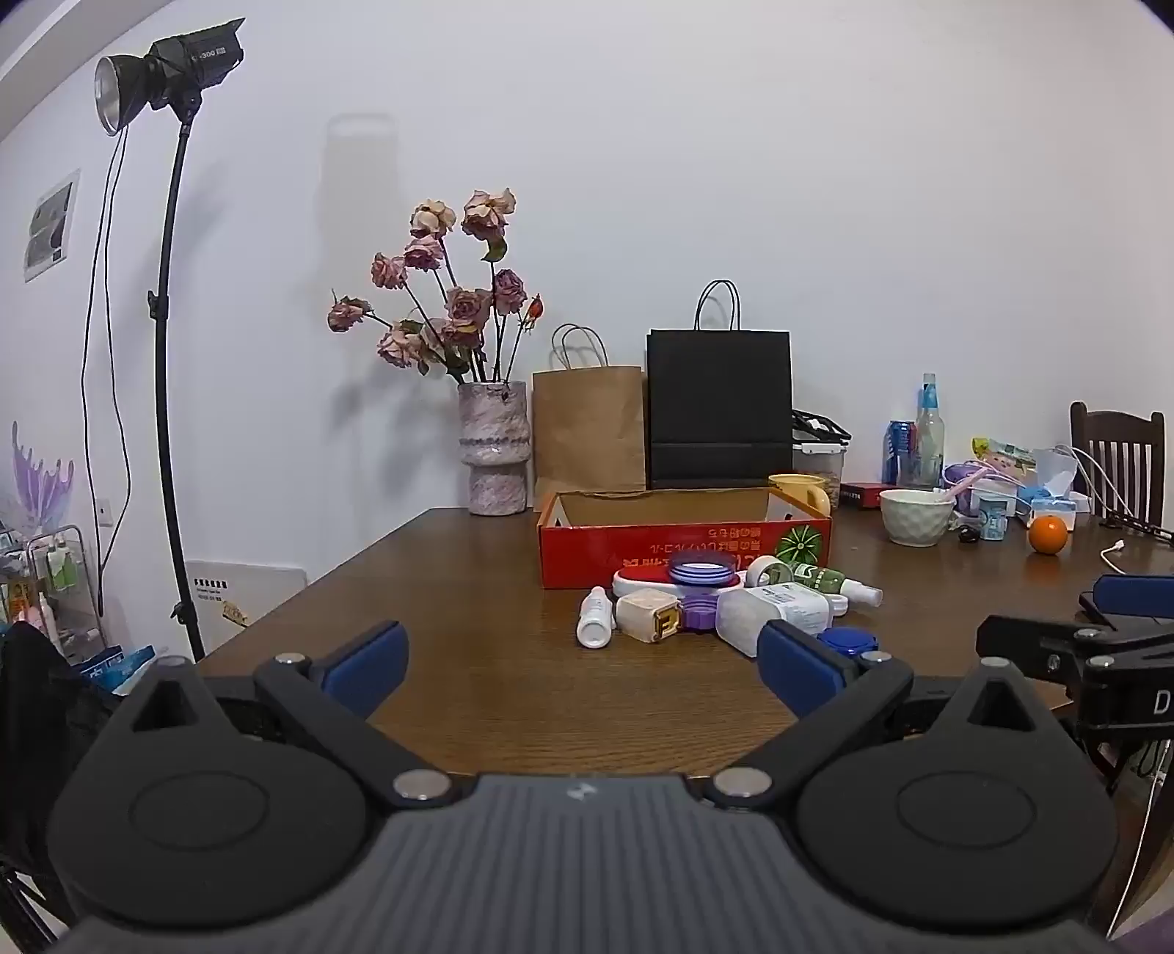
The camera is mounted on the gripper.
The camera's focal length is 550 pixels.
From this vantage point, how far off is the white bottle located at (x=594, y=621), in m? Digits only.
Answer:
0.446
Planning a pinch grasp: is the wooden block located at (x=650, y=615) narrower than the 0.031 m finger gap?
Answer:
No
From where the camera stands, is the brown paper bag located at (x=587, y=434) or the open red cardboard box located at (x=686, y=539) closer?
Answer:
open red cardboard box
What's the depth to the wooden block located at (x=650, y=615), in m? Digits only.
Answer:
0.451
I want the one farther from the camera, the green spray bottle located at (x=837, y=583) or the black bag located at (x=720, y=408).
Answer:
black bag
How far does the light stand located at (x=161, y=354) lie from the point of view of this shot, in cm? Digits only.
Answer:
75.3
